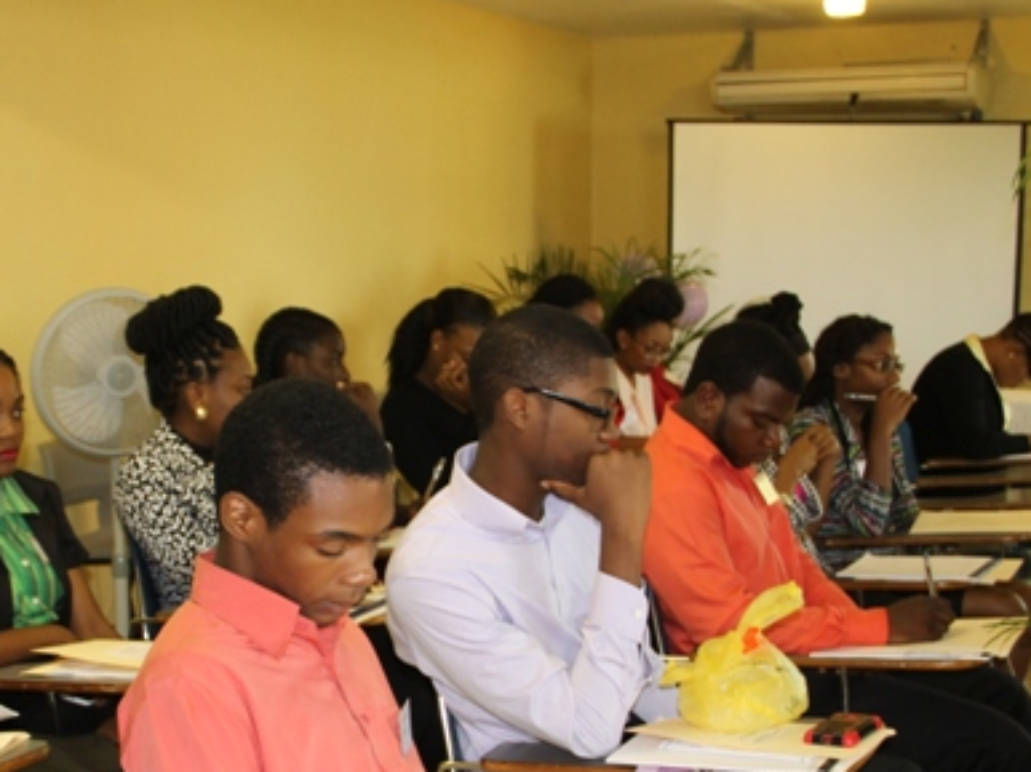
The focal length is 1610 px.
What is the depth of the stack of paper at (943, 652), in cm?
297.9
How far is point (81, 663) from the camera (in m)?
3.014
